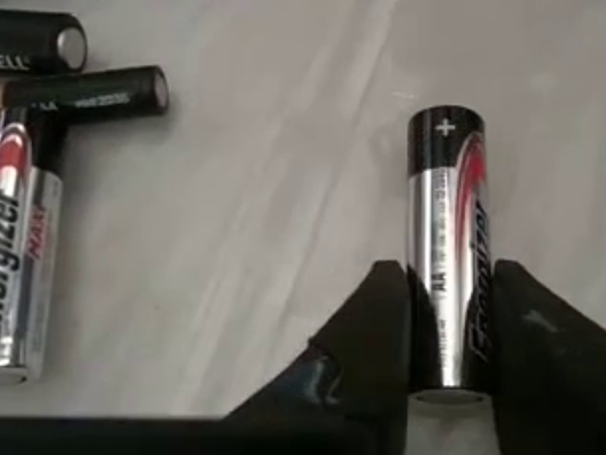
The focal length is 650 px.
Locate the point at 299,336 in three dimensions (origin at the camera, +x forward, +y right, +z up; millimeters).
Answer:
(105, 0, -17)

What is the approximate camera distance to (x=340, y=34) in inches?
4.99

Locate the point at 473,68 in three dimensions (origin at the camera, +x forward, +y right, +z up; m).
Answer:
(0.119, 0.033, 0.030)

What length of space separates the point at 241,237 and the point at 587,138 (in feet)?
0.21

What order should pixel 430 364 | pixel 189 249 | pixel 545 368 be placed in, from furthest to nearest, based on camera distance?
pixel 189 249
pixel 430 364
pixel 545 368

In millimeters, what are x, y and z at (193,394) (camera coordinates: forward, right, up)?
(104, -17, -26)

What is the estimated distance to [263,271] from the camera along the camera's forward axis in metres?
0.11

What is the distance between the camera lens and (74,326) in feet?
0.37

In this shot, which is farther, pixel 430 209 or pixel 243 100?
pixel 243 100

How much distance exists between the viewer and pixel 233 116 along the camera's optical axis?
12.3cm

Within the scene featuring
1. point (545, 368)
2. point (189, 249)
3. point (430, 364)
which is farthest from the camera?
point (189, 249)

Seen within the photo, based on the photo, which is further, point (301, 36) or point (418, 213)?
point (301, 36)

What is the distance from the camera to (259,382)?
0.338ft

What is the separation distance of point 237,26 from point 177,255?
0.163ft

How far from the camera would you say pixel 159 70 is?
0.12 meters

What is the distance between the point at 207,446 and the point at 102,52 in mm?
114

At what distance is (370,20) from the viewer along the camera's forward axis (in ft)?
0.42

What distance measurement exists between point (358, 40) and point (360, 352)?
0.07 metres

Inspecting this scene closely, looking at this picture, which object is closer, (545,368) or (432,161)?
(545,368)

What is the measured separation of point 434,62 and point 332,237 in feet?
0.13

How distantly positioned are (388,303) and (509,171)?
38 millimetres

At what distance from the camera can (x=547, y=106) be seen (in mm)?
114

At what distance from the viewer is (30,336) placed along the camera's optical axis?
0.10 m
